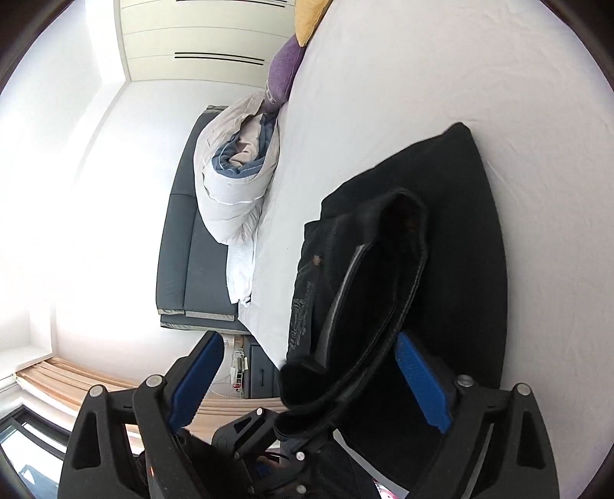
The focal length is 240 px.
How far is pixel (363, 71) from pixel (231, 183) (mm)?

644

Which is the closer of the two, pixel (231, 183) or pixel (363, 71)?

pixel (363, 71)

In this picture, how far from the camera is pixel (379, 117) (mm)?

205

So which is further, pixel (114, 220) or pixel (405, 196)?

pixel (114, 220)

Pixel (282, 111) — depth (mm)?

899

Straight-line distance, pixel (282, 111) to pixel (153, 199) (mm)?

1288

